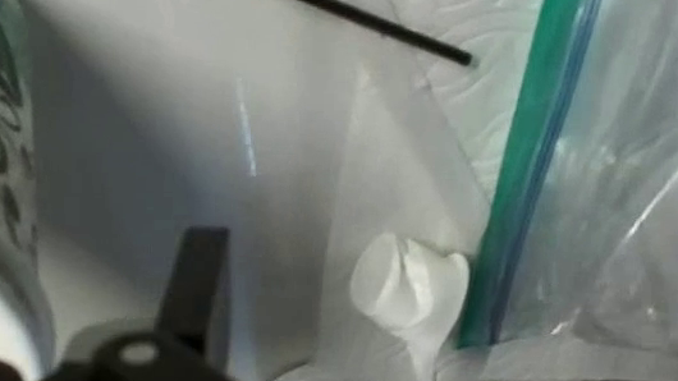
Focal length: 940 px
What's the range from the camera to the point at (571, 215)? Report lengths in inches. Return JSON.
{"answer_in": 11.8}
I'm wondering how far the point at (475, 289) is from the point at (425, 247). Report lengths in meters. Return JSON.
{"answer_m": 0.021}
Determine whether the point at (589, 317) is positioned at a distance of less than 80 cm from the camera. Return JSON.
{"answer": true}
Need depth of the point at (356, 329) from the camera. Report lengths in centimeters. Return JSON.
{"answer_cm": 32.8}
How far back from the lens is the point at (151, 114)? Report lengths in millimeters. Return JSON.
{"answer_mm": 268}
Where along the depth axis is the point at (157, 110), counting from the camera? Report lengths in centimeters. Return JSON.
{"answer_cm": 26.8}
